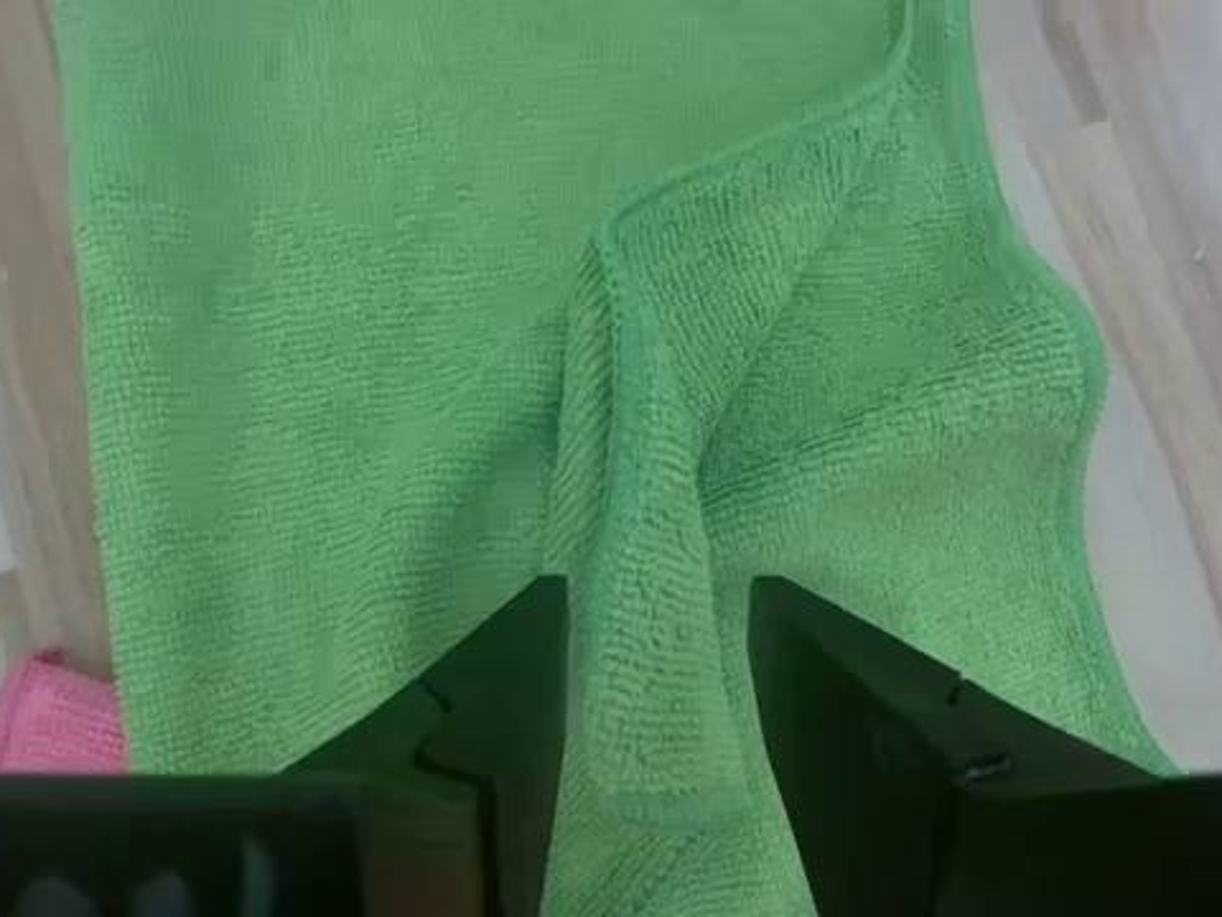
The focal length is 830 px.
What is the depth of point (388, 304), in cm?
17.7
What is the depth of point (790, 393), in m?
0.176
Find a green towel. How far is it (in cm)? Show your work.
Pixel: (400, 332)
Edge pixels: (92, 458), (1085, 458)
Apparent span = 1085 - 92 = 993 px
Actual span: about 20.4 cm
Depth = focal length * actual span / apparent span = 830 * 20.4 / 993 = 17.1 cm
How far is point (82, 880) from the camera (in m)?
0.036
